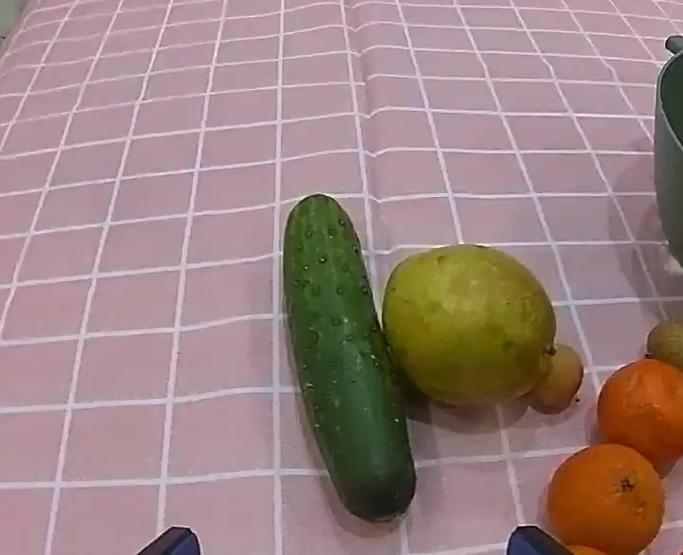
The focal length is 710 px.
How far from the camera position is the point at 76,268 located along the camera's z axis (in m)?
0.352

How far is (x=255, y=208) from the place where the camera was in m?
0.374

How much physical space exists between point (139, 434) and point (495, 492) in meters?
0.149

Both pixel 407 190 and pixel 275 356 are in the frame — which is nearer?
pixel 275 356

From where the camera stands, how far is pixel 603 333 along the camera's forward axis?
313 mm

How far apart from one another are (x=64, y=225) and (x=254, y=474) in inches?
7.60

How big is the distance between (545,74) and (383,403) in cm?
30.7

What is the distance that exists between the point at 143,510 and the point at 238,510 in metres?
0.039

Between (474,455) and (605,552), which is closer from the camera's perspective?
(605,552)

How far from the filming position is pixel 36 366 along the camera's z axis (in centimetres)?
31.1

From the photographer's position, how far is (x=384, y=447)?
0.242 m

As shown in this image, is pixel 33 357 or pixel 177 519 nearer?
pixel 177 519

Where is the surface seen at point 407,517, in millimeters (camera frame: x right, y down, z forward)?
(25, 90, 256)

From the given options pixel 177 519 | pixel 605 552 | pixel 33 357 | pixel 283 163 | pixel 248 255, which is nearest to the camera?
pixel 605 552

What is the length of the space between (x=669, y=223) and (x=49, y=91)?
16.41 inches

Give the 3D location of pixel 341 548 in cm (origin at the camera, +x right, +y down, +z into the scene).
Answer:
(0.0, 10.0, 24.8)

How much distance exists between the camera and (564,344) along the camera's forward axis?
30.9 cm

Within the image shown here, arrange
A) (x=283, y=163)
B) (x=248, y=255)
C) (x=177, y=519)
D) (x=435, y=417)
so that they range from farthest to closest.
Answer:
(x=283, y=163) > (x=248, y=255) > (x=435, y=417) > (x=177, y=519)

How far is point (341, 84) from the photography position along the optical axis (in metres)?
0.451

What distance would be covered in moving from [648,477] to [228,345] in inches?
7.32

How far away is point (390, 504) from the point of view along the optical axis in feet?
0.783

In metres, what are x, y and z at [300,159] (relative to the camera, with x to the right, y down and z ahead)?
(-0.023, -0.067, 0.400)

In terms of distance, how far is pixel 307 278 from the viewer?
0.292 metres
